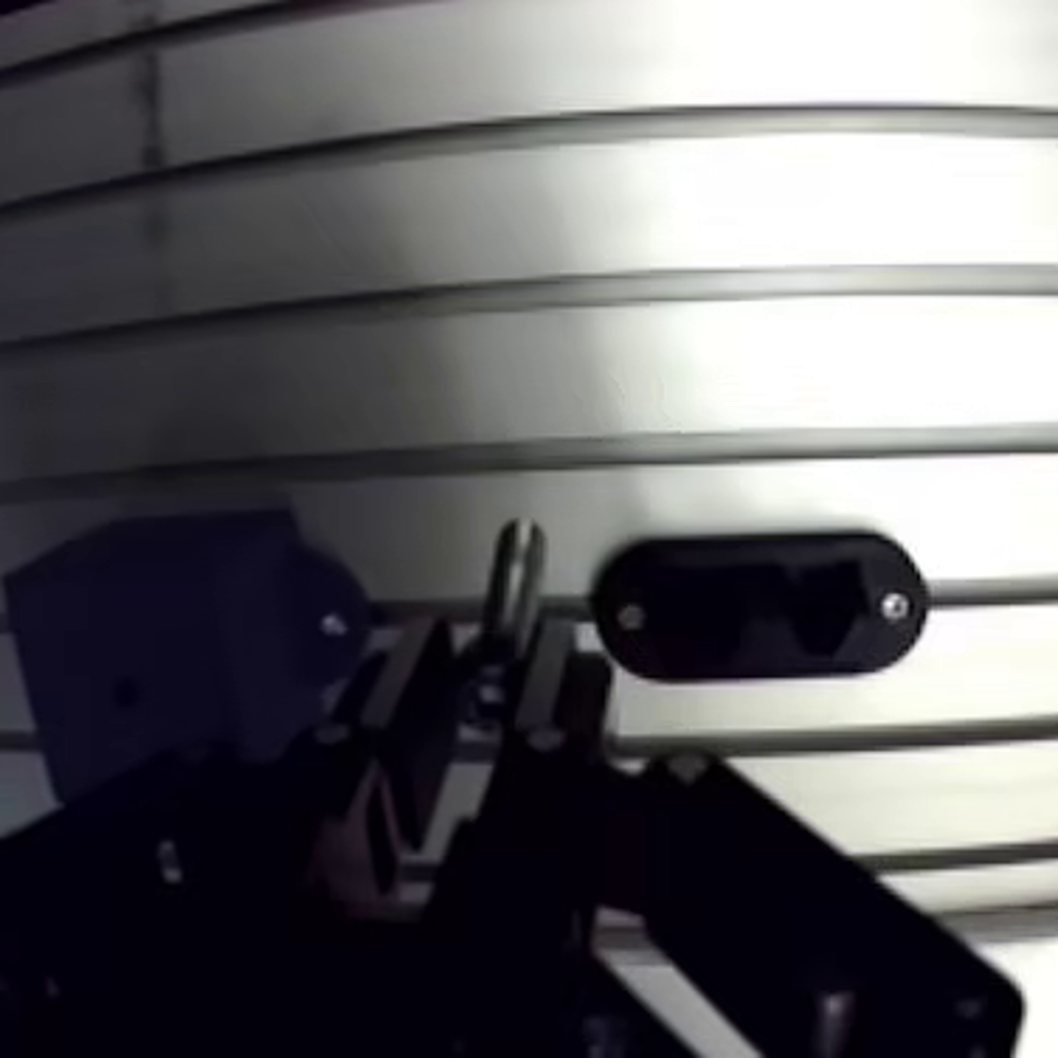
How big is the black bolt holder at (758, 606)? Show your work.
Actual size ≈ 10.4 cm
Opposite edges: (592, 613), (929, 600)
Size in pixels = √((929 - 592)² + (613 - 600)²) = 337 px
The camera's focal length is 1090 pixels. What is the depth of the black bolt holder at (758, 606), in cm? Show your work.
Distance from the camera = focal length · actual size / size in pixels = 1090 · 10.4 / 337 = 33.6 cm
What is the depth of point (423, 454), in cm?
33.7
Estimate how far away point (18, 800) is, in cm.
37.3
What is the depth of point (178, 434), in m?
0.330
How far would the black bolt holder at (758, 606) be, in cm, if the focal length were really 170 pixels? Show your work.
Distance from the camera = focal length · actual size / size in pixels = 170 · 10.4 / 337 = 5.2 cm
